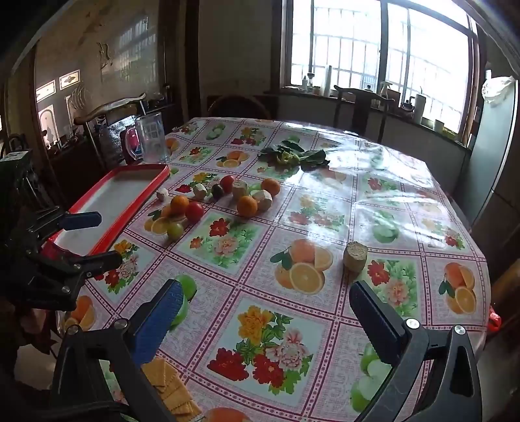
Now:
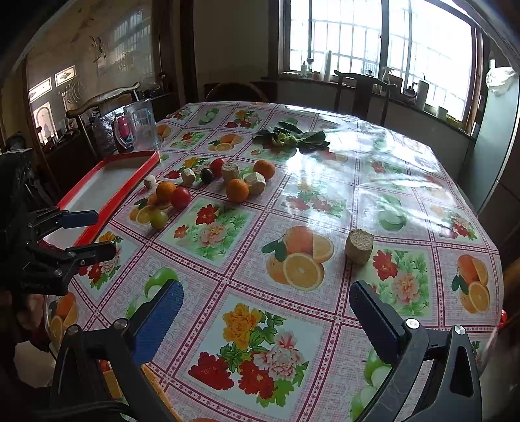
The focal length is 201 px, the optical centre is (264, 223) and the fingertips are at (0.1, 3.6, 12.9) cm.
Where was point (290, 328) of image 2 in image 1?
[296, 326]
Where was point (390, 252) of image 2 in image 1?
[382, 261]
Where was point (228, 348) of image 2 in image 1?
[243, 343]
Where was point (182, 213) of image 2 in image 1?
[196, 225]
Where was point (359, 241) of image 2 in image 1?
[355, 252]
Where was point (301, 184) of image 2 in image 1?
[303, 201]
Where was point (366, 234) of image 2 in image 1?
[361, 246]
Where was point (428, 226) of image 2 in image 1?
[418, 238]
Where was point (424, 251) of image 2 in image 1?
[414, 260]
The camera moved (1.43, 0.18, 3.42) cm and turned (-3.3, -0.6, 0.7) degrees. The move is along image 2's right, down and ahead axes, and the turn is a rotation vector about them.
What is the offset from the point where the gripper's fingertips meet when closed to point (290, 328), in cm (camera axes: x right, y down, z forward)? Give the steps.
In image 1: (296, 326)
Lens distortion: large, but it has little effect on this depth
With the camera's turn undone = (296, 326) rotated by (3.3, 0.6, -0.7) degrees = (298, 312)
Parallax in y = 312 − 328 = -16 px
Pixels from centre = 312 − 223 = 89 px
Depth = (focal length × move down − pixels from centre × move ahead) ÷ parallax = (201 × 0.18 − 89 × 3.42) ÷ (-16) = (36.18 − 304.38) ÷ (-16) = -268.2 ÷ (-16) = 16.8 cm
Right of the camera ≈ 2.4 cm
Down from the camera ≈ 9.8 cm
From the fingertips = (right, down, depth) − fingertips = (2.4, 9.8, 16.8) − (0.1, 3.6, 12.9) = (2.3, 6.2, 3.9) cm
Would the fingertips close on that exact spot? no
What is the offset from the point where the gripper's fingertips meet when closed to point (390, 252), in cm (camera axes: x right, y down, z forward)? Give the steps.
In image 1: (382, 261)
Lens distortion: too large to triangulate
Depth by eye ≈ 21.6 cm
Right of the camera ≈ 15.8 cm
Down from the camera ≈ 3.6 cm
From the fingertips = (right, down, depth) − fingertips = (15.8, 3.6, 21.6) − (0.1, 3.6, 12.9) = (15.7, 0.0, 8.7) cm
Would the fingertips close on that exact spot? no
